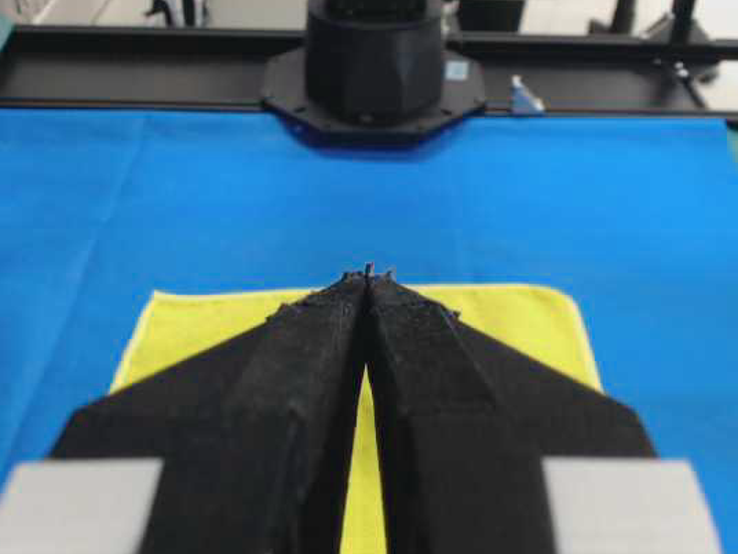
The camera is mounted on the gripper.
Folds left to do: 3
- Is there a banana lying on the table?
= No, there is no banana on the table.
- Quick one: the spot at pixel column 620, row 62 or the spot at pixel column 58, row 290, which is farther out from the camera?
= spot at pixel column 620, row 62
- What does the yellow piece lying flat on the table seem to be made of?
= Cloth or fabric
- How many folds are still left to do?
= 3 folds
- From the spot at pixel column 58, row 290, how far is the towel at column 525, row 320? Measure in cm. Leave out the unit.
= 30.4
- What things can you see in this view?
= Black gripper fingers, a yellow cloth, a blue table covering, a black robot base
